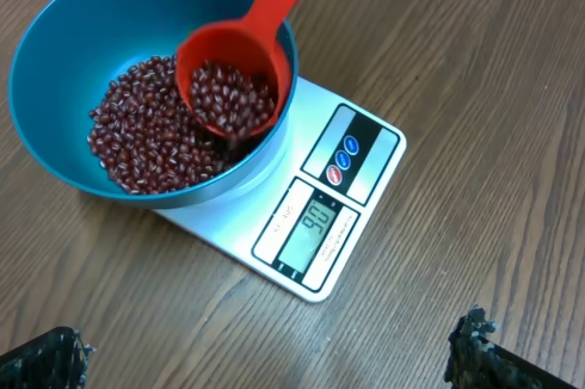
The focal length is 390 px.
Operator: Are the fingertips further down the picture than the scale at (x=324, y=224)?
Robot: Yes.
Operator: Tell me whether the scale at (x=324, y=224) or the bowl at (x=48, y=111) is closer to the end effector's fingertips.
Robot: It would be the scale.
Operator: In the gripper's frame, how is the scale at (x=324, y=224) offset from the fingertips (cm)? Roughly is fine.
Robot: The gripper should go 4 cm right, 6 cm down and 18 cm forward.
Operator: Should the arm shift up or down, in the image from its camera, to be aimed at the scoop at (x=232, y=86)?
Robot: That's a move up.
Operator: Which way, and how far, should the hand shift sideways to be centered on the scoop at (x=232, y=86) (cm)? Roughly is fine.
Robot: My estimate is 2 cm left.
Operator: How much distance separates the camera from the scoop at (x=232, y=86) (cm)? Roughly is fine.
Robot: 23 cm or so.
